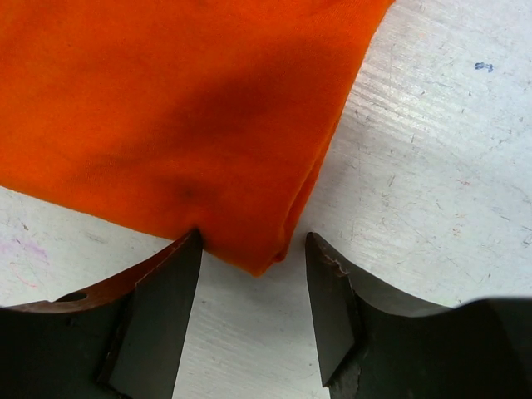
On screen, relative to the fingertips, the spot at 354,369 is lower.
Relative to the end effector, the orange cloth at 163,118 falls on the left.
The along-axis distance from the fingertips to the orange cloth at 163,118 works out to 31 millimetres.
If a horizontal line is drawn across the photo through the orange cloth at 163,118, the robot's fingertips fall below it.
